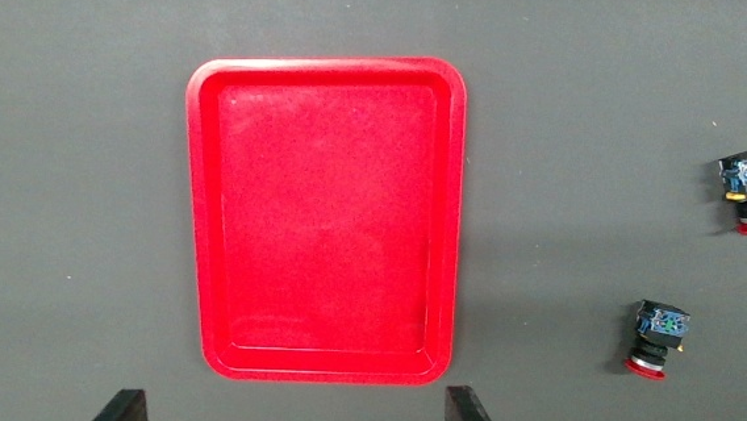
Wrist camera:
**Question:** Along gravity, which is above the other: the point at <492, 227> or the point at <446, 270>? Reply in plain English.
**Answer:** It's the point at <446, 270>.

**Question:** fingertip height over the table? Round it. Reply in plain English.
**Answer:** The tips are 0.37 m up.

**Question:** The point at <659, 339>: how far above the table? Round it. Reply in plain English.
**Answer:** It's 0.03 m up.

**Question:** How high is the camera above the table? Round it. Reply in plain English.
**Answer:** The camera is at 0.52 m.

